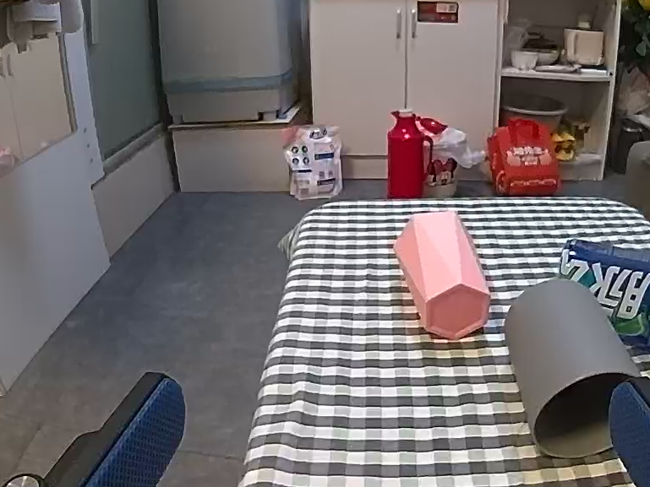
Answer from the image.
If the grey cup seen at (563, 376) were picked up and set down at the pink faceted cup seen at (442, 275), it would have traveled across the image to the left.
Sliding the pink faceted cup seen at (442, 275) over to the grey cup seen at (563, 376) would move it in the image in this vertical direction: down.
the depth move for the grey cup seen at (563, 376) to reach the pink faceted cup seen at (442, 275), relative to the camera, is farther
